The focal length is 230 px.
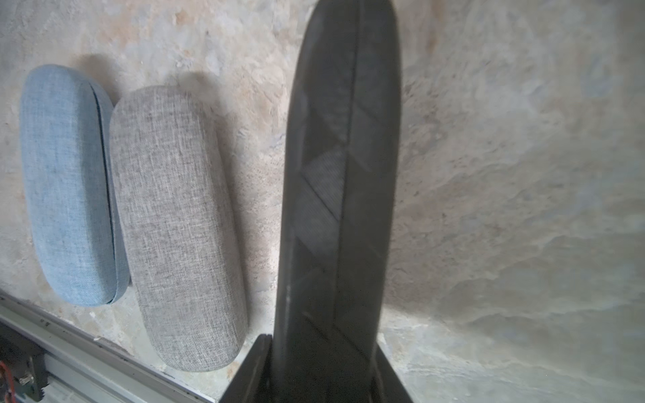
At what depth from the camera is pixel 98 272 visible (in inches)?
6.41

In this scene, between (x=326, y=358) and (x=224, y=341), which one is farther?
(x=224, y=341)

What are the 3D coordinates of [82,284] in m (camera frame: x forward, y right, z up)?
(0.164, -0.168, -0.050)

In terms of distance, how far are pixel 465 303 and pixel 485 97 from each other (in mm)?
90

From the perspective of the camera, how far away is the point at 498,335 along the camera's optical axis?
110mm

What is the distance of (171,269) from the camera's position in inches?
5.03

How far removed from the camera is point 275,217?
13.9 cm

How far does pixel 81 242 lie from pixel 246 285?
11.7 cm

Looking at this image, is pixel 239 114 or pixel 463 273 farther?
pixel 239 114

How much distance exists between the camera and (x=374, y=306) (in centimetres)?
6.7

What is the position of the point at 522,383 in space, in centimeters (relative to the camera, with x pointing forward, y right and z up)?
(11.0, 10.2, -7.8)

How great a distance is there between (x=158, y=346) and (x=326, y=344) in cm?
13.1

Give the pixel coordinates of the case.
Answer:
[339,174]

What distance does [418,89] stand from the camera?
0.104m

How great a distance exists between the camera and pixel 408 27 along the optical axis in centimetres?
10.2

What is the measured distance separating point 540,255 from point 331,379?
0.104m

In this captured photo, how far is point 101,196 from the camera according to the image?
156 millimetres
